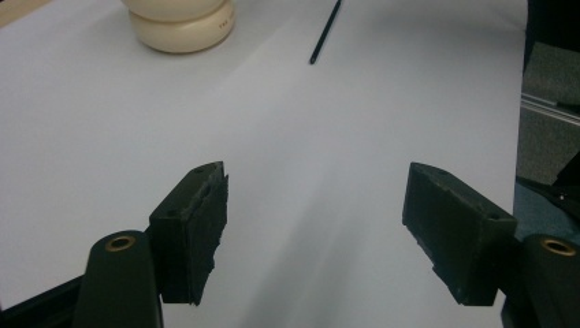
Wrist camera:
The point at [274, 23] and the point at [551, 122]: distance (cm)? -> My estimate is 132.8 centimetres.
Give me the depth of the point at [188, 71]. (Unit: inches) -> The point at [188, 71] sits about 11.0 inches away.
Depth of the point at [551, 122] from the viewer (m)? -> 1.151 metres.
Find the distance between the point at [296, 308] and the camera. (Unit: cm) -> 17.0 centimetres from the camera.
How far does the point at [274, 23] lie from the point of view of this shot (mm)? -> It's 324 millimetres away.
